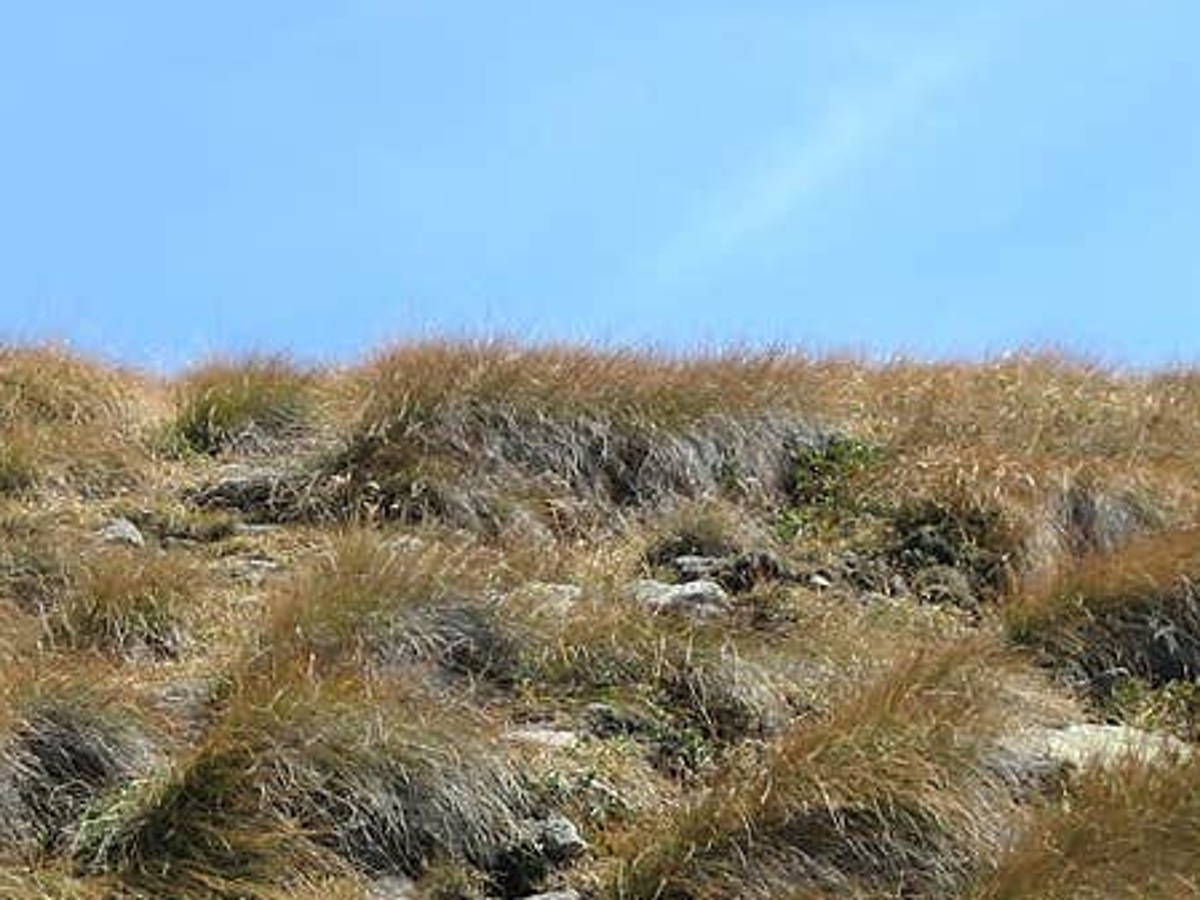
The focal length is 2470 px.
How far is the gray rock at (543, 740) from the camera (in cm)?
1053.9
